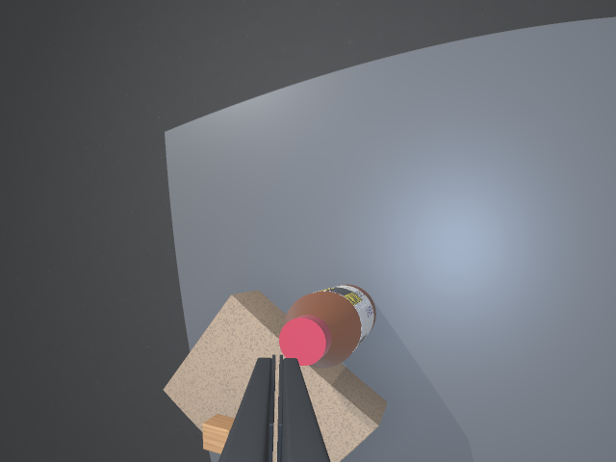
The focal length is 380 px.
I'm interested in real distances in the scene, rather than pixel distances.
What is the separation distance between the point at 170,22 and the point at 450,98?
1822 millimetres

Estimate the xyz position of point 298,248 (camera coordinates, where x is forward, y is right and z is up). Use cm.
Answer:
(36.2, -0.9, -1.7)

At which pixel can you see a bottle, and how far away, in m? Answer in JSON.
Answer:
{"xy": [327, 325], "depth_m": 0.235}

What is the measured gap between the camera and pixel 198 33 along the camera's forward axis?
158.8 cm

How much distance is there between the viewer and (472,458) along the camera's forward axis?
0.293m

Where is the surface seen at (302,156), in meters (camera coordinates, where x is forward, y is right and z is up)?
(0.367, -0.005, 0.072)

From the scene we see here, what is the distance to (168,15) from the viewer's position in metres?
1.665

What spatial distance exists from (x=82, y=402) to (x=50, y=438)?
22.04 inches

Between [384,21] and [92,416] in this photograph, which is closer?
[384,21]

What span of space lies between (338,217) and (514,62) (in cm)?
23.1

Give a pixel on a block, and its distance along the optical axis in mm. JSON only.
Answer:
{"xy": [217, 432], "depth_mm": 285}

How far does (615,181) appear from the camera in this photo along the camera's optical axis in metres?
0.271

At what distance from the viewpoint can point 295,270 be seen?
1.186 ft

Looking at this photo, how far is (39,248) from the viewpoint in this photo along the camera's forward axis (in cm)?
186.2

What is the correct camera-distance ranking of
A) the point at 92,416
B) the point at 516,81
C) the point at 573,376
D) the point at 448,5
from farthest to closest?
the point at 92,416 > the point at 448,5 > the point at 516,81 > the point at 573,376

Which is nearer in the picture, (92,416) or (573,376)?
(573,376)

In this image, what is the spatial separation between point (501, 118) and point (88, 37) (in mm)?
2459

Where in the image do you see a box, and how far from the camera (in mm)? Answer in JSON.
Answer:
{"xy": [234, 361], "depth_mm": 313}

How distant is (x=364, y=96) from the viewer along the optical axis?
0.351 m

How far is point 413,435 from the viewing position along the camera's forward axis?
313mm
